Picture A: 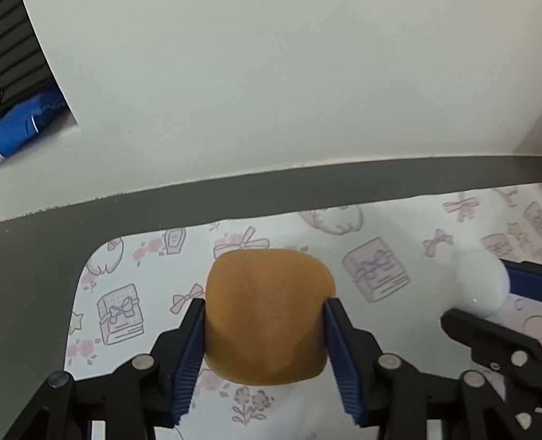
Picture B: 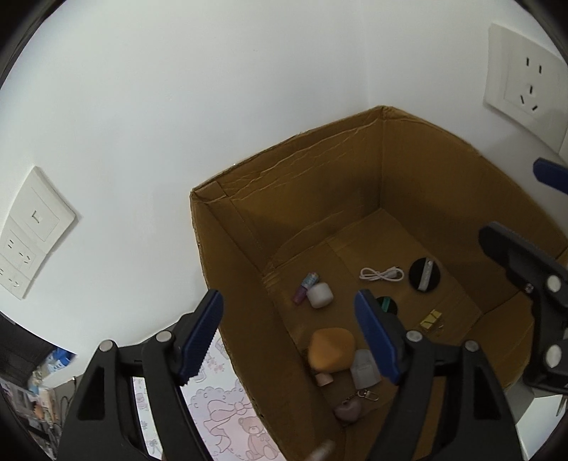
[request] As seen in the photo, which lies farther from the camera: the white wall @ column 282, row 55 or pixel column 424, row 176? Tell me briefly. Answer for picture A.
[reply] Pixel column 424, row 176 lies farther out.
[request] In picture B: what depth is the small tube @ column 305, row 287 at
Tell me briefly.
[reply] Maybe 0.323 metres.
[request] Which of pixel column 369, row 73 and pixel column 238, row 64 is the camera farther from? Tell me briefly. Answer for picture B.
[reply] Pixel column 369, row 73 is deeper.
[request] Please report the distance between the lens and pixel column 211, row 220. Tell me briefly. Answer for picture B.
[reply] Looks like 0.230 metres.
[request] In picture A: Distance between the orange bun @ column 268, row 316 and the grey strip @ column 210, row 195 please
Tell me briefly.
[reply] That's roughly 0.161 metres.
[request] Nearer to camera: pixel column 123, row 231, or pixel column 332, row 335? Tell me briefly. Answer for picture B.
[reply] Closer: pixel column 123, row 231
